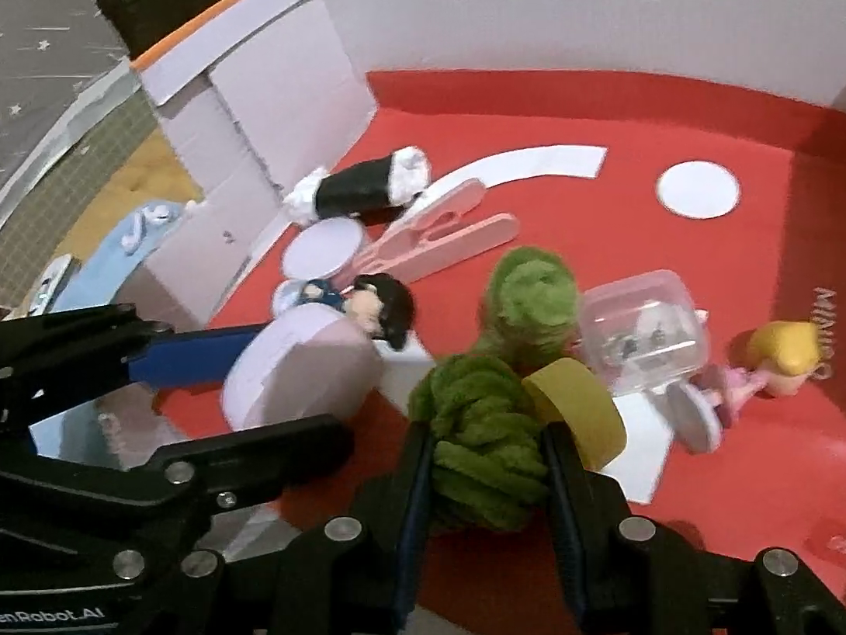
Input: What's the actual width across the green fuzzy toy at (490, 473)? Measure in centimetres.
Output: 2.5cm
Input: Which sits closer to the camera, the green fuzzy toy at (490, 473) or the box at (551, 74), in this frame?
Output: the green fuzzy toy
